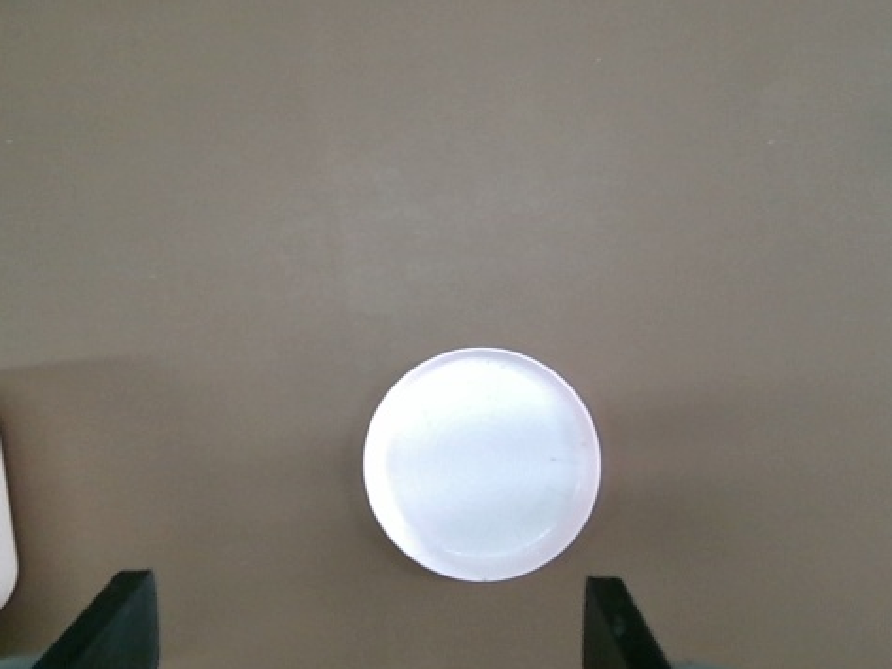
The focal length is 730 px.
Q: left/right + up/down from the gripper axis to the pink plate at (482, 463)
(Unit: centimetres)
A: right 6.0 and down 9.8
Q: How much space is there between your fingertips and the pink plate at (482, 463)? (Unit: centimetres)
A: 43.2
